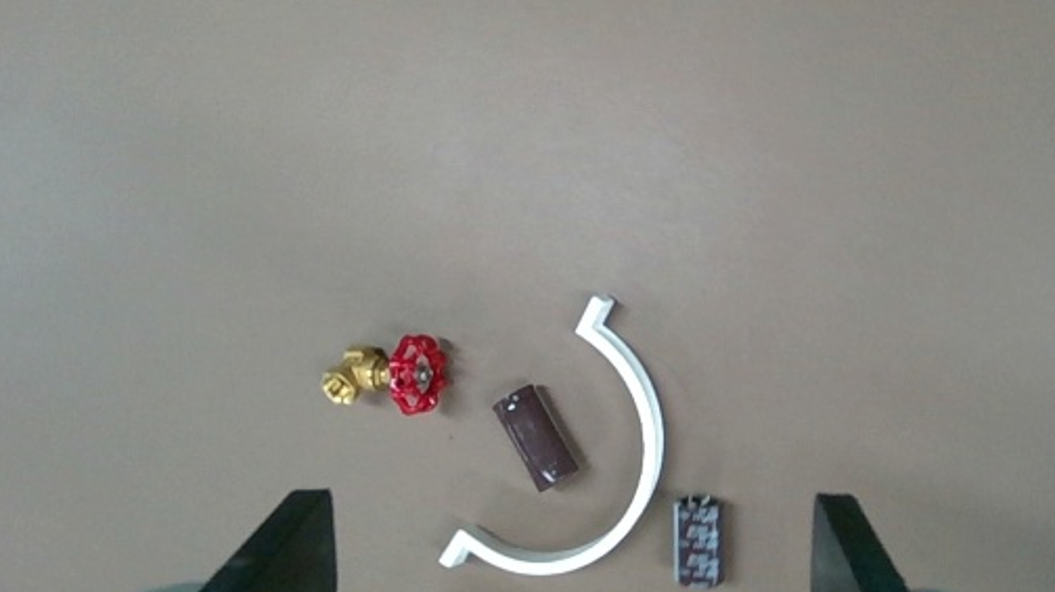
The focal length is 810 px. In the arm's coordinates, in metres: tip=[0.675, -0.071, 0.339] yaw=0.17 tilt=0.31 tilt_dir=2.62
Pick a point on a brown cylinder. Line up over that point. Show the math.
Brown cylinder: pixel (539, 438)
Spot straight below the gripper: (744, 387)
Offset right in the image ≈ -0.125 m
Offset up in the image ≈ -0.029 m
Image right, in the arm's axes = (cos(yaw), sin(yaw)) = (cos(0.17), sin(0.17)) = (0.986, 0.169)
Image up, in the arm's axes = (-sin(yaw), cos(yaw)) = (-0.169, 0.986)
Move = offset right * image right + offset up * image up = -0.125 * (0.986, 0.169) + (-0.029) * (-0.169, 0.986) = (-0.118, -0.050) m
Goal = tip + move = (0.675, -0.071) + (-0.118, -0.050) = (0.557, -0.121) m
Length of the move = sqrt((-0.118)^2 + (-0.050)^2) = 0.128 m
Already lined up (within 0.02 m)? 0.128 >= 0.02, so no
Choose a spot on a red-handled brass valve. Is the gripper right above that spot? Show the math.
Red-handled brass valve: pixel (394, 375)
Spot straight below the gripper: (744, 387)
Offset right in the image ≈ -0.210 m
Offset up in the image ≈ 0.011 m
Image right, in the arm's axes = (cos(yaw), sin(yaw)) = (cos(0.17), sin(0.17)) = (0.986, 0.169)
Image up, in the arm's axes = (-sin(yaw), cos(yaw)) = (-0.169, 0.986)
Move = offset right * image right + offset up * image up = -0.210 * (0.986, 0.169) + 0.011 * (-0.169, 0.986) = (-0.209, -0.025) m
Goal = tip + move = (0.675, -0.071) + (-0.209, -0.025) = (0.466, -0.096) m
Length of the move = sqrt((-0.209)^2 + (-0.025)^2) = 0.210 m
Lined up (within 0.02 m)? 0.210 >= 0.02, so no
